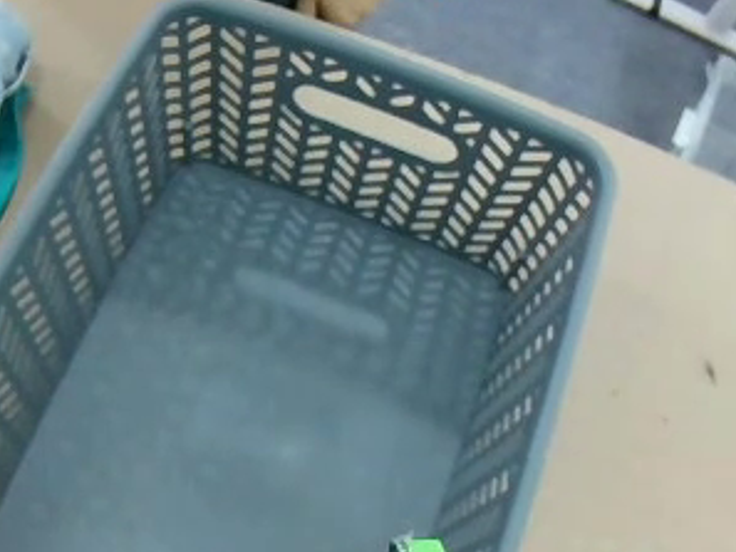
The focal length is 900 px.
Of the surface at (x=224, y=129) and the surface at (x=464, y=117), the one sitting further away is the surface at (x=224, y=129).
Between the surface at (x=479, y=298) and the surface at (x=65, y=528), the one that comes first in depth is the surface at (x=65, y=528).
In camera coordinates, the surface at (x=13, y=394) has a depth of 36.8 cm.
